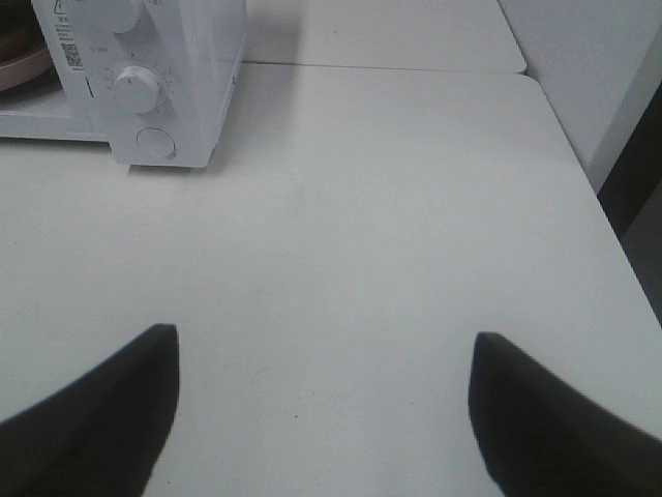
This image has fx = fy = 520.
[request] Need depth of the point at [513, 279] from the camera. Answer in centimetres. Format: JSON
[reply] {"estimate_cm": 46.3}
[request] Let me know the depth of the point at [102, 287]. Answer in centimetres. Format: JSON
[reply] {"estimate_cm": 44.3}
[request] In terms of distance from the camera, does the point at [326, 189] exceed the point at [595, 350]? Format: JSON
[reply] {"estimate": true}
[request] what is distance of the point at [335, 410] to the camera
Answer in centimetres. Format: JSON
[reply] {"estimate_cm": 37.5}
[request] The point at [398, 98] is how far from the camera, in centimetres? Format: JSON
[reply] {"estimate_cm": 64.5}
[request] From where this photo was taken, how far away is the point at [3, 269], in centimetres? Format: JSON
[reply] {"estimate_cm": 45.2}
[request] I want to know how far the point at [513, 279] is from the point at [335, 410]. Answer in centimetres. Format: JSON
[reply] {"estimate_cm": 20.1}
